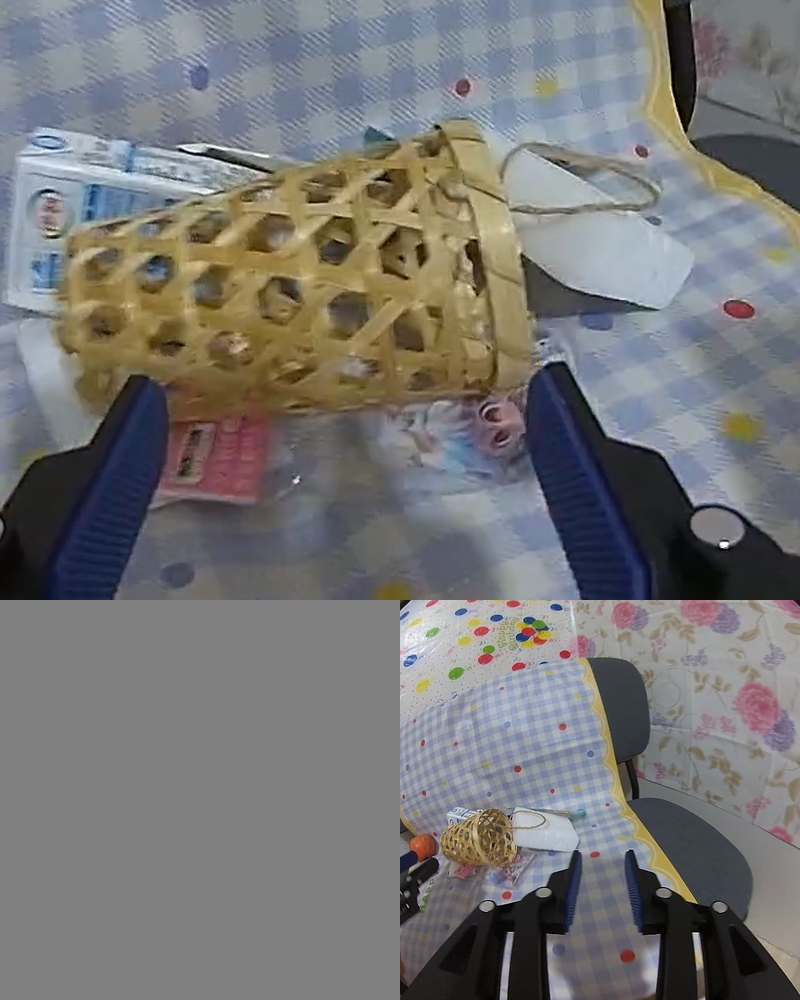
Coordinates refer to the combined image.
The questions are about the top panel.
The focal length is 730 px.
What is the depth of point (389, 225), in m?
0.193
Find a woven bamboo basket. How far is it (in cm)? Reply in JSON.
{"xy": [299, 282], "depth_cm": 19.1}
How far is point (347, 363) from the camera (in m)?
0.196
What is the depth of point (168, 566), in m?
0.190
